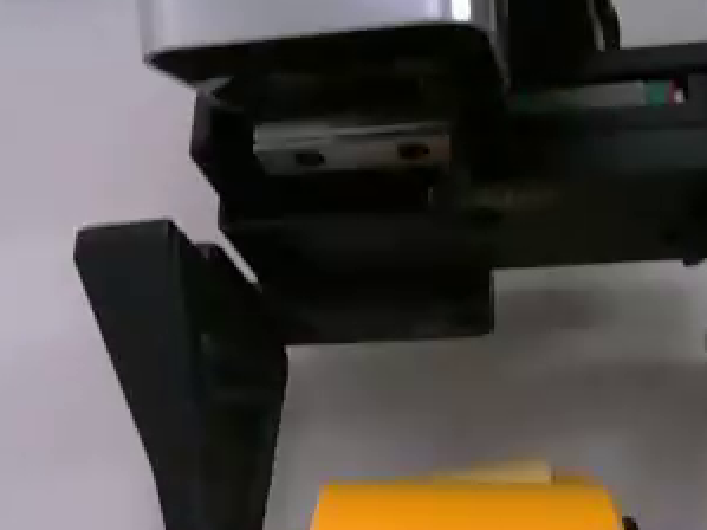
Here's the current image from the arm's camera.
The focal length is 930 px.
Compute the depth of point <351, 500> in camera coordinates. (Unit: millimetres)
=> 97 mm
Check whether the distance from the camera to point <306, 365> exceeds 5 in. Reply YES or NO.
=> YES
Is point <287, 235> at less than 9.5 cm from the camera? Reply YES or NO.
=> NO
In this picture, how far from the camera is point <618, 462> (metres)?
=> 0.20 m
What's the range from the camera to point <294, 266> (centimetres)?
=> 20 cm
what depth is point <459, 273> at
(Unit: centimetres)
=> 19 cm
